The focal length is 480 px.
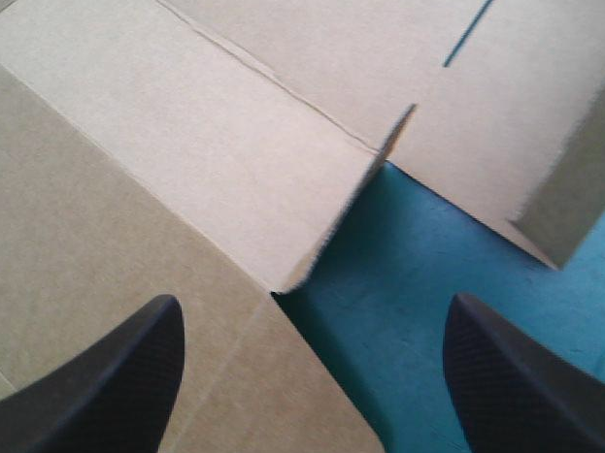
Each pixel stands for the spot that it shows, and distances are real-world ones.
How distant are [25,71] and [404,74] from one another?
0.274 meters

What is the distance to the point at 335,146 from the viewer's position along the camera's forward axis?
0.279 m

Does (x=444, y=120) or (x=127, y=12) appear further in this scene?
(x=127, y=12)

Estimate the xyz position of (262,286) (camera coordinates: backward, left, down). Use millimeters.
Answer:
(-286, 24, 36)

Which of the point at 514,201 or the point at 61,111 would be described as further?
the point at 61,111

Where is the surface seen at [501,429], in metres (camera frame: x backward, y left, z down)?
(-0.093, -0.037, 0.038)

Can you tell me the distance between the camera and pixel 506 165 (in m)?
0.252

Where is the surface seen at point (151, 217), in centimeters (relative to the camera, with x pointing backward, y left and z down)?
(-31.0, 9.7, -0.6)

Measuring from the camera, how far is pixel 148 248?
30.9cm

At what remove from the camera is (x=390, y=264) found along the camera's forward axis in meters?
0.268

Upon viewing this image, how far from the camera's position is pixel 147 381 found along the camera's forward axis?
100 mm

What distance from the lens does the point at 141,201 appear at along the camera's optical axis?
31.3cm

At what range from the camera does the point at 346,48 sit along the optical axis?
0.282 metres

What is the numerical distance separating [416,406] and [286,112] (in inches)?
7.15

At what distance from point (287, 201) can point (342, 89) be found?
74 millimetres

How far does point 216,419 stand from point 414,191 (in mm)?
176

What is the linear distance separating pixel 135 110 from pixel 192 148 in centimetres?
5.3

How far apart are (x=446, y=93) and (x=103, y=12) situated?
0.243 metres

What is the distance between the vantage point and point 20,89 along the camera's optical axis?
1.147 ft

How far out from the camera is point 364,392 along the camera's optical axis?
269mm

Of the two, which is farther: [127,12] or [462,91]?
[127,12]
